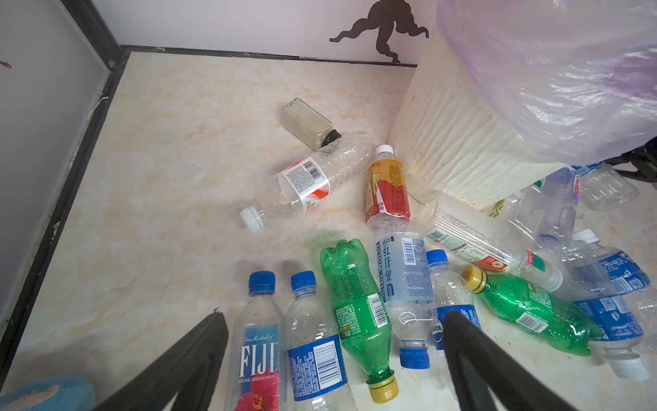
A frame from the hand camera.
Q: How long is a straight line from the fingertips to the red-and-white label located at (304, 174)? [mm]
A: 232
Q: Is the target, the green bottle located at (359, 310), left or right of where the fingers are?
A: right
